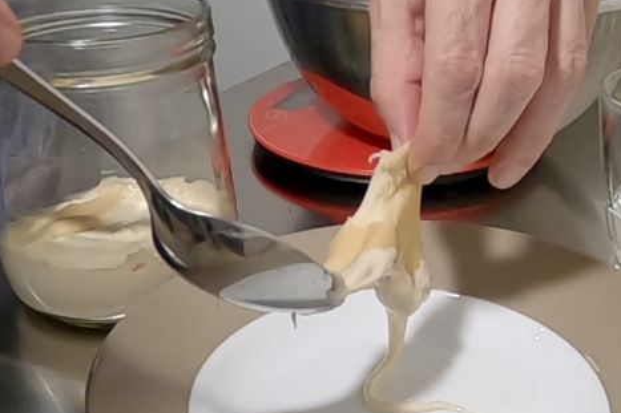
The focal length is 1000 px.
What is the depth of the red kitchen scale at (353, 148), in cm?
77.2
